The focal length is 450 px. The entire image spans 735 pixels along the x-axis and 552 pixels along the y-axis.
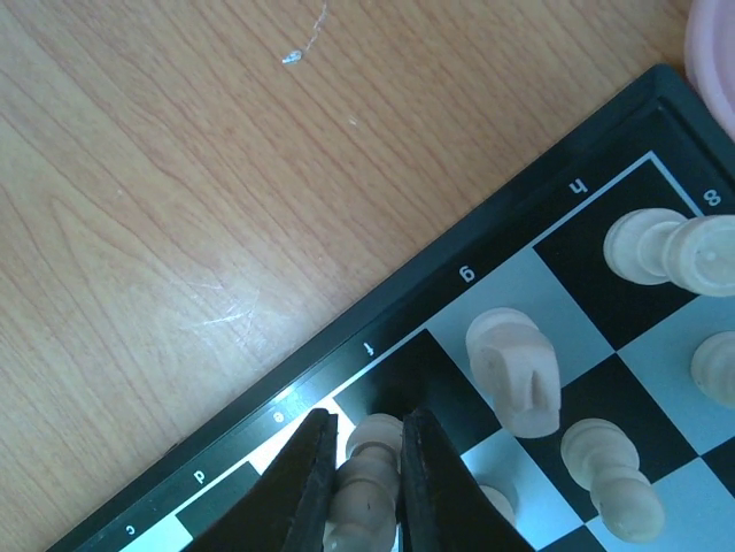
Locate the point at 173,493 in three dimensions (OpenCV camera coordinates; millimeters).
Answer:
(-57, 65, 132)

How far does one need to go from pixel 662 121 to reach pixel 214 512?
0.505 feet

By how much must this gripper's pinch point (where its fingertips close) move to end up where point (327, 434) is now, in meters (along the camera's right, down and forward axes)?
(-0.008, -0.007, -0.019)

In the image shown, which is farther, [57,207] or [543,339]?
[57,207]

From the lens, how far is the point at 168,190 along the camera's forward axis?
0.453 ft

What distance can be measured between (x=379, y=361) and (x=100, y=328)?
9.8 cm

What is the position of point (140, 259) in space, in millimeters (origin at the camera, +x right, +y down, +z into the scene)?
(-73, -5, 143)

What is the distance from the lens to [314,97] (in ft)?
0.417

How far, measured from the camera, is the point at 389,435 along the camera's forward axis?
10.3cm

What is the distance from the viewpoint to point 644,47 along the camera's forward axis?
11.1cm

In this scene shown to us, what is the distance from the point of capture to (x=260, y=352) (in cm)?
14.0

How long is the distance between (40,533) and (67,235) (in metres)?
0.111

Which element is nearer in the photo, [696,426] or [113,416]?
[696,426]

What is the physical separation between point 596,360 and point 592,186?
0.134ft

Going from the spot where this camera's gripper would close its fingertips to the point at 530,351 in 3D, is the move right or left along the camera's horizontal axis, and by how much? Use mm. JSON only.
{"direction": "right", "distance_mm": 26}

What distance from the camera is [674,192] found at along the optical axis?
0.099 metres

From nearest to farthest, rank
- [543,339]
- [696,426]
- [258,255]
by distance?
1. [543,339]
2. [696,426]
3. [258,255]

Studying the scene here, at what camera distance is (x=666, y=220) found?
0.297 ft

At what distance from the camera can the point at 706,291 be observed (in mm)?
73

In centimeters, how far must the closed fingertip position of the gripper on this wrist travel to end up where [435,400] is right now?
2.5

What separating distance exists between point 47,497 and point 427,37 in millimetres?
200

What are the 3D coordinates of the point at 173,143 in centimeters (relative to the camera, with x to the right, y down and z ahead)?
(-5.9, -4.0, 13.6)

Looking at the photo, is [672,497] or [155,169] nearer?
[672,497]

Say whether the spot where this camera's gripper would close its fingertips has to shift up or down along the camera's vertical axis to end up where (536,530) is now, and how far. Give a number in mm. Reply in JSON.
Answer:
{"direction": "down", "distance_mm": 31}

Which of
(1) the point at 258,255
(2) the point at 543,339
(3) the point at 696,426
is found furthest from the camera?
(1) the point at 258,255

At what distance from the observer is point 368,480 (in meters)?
0.081

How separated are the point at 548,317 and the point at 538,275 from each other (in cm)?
1.1
